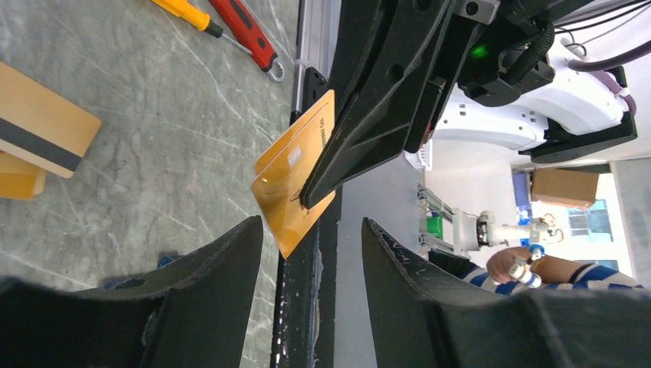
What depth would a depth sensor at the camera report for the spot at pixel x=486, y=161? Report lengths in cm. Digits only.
218.1

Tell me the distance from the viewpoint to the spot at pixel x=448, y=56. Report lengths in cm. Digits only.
18.5

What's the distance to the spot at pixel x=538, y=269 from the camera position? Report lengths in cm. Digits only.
104.9

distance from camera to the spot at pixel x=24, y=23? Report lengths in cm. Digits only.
22.4

